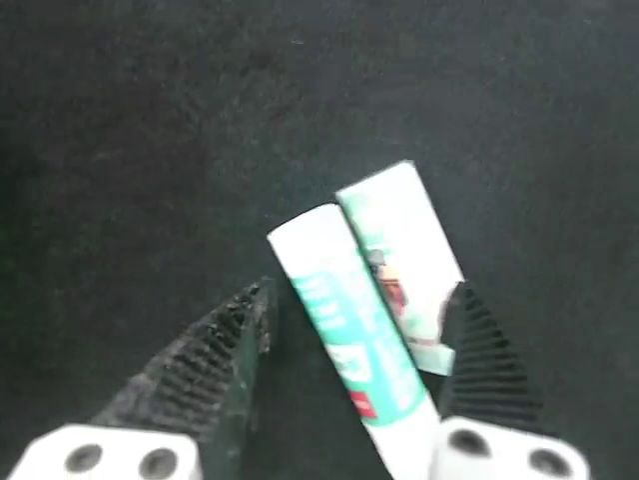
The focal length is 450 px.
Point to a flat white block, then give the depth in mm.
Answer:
[399,235], 141 mm

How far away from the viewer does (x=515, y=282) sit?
0.527 feet

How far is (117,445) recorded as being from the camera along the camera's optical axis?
7.6 centimetres

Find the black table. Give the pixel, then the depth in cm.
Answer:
(151, 120), 14.0 cm

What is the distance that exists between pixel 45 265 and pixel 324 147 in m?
0.095

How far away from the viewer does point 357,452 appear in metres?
0.158

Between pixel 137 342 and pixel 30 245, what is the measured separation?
0.144ft

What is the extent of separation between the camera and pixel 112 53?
0.451 feet

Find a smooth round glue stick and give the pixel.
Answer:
(339, 301)

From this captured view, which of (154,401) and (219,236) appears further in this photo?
(219,236)

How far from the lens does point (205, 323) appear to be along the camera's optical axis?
0.113 metres

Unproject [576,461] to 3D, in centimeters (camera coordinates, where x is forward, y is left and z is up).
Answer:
(7.0, -4.1, -3.5)

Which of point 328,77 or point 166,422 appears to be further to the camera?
point 328,77

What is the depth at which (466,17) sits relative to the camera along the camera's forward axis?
15.1 cm

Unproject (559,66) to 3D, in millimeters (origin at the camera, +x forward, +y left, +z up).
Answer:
(156, -84, 58)

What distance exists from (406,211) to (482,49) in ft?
0.205

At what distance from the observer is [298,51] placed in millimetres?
144

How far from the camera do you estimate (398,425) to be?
0.142m

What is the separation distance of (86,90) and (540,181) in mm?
151
